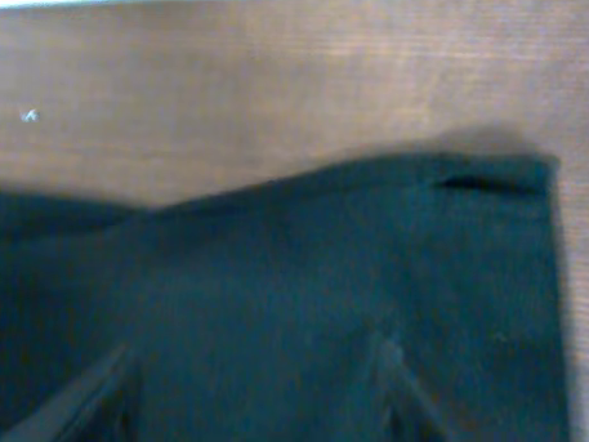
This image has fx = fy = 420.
end effector to the black garment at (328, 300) axial: 0.07 m
the black garment L/R of the gripper: Right
